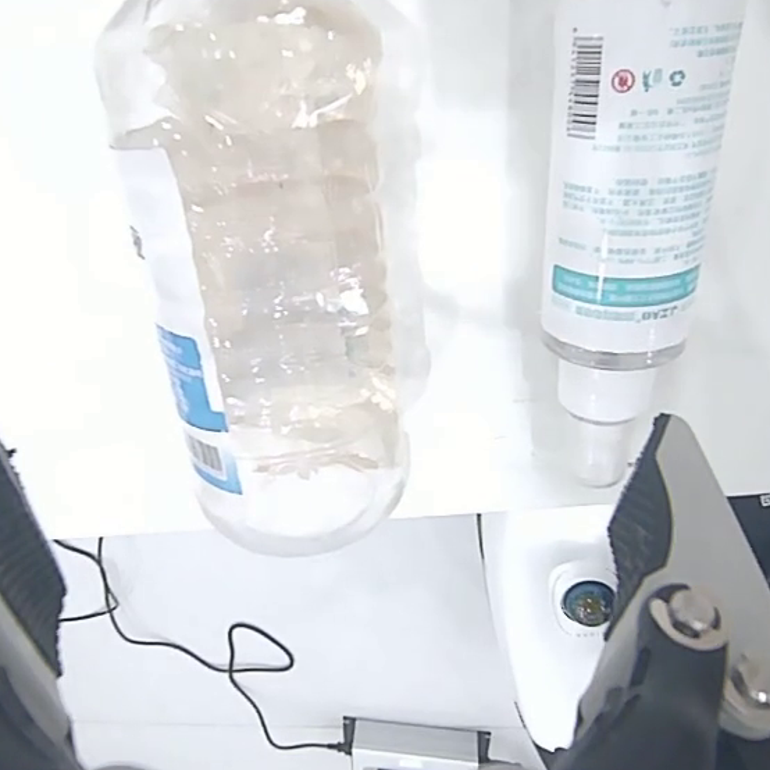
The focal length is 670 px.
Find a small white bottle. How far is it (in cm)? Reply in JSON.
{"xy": [644, 32], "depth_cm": 13.4}
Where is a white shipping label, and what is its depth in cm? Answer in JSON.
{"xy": [150, 185], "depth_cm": 16.0}
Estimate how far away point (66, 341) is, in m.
0.24
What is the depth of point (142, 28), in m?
0.14
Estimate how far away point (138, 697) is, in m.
1.35
